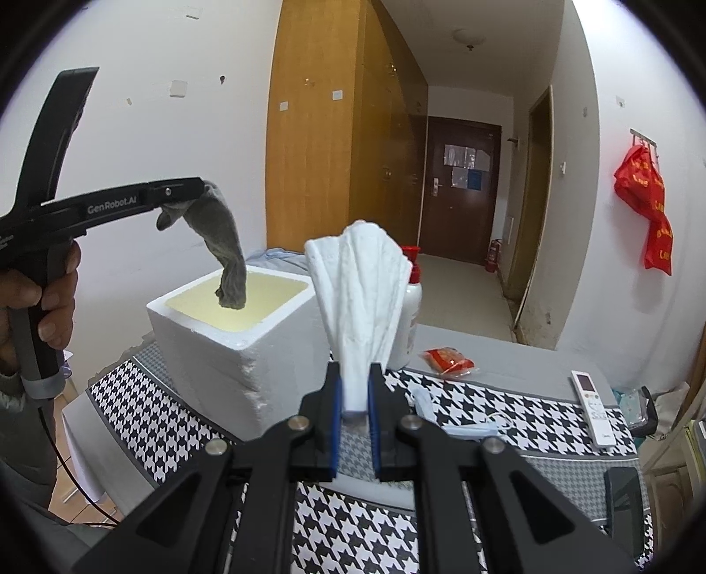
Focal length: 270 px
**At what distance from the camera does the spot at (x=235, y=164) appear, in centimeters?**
The camera is 129.2 cm from the spot at (x=235, y=164).

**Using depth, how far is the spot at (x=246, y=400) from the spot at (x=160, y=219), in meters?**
Around 0.186 m, point to point.

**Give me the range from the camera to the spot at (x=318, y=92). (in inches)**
The depth is 47.2 in.

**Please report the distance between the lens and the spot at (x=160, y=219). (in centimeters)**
The spot at (x=160, y=219) sits about 18.3 cm away.

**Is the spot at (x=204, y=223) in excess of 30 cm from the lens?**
No

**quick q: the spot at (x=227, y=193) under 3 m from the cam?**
Yes

